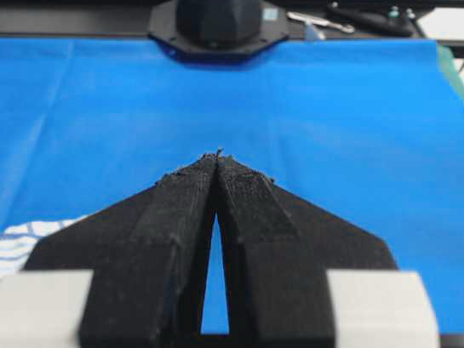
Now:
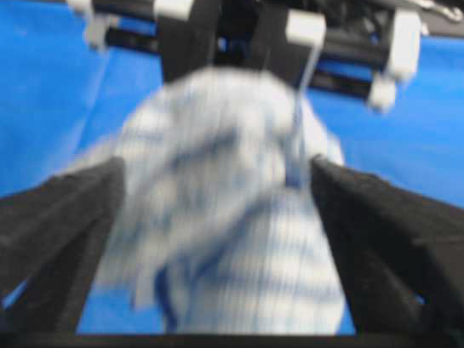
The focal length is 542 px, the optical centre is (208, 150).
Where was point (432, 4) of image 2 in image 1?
[328, 23]
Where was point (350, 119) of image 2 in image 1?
[264, 99]
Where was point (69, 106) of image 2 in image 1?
[31, 106]
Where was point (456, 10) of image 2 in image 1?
[348, 25]
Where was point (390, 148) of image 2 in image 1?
[297, 115]
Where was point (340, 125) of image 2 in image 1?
[256, 103]
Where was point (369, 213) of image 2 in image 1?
on the gripper
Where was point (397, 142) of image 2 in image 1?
[302, 111]
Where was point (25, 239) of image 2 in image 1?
on the gripper
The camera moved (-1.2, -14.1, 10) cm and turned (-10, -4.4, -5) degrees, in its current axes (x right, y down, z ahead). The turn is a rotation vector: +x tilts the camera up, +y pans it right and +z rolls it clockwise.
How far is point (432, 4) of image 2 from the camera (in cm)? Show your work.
Match in image 1: (328, 23)
Lens distortion: small
Without the rotation = (328, 23) rotated by (10, 4.4, 5) degrees = (397, -72)
Disparity in y = -72 - 4 = -76 px
Pixels from centre = -72 - 150 = -222 px
Depth = (focal length * move down - pixels from centre * move ahead) / disparity = (542 * (-14.1) - (-222) * 10) / (-76) = (-7642.2 - (-2220)) / (-76) = -5422.2 / (-76) = 71.3 cm
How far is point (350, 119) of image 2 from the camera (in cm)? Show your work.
Match in image 1: (264, 99)
Lens distortion: small
Without the rotation = (264, 99) rotated by (10, 4.4, 5) degrees = (318, 7)
Disparity in y = 7 - 119 = -112 px
Pixels from centre = 7 - 150 = -143 px
Depth = (focal length * move down - pixels from centre * move ahead) / disparity = (542 * (-14.1) - (-143) * 10) / (-112) = (-7642.2 - (-1430)) / (-112) = -6212.2 / (-112) = 55.5 cm
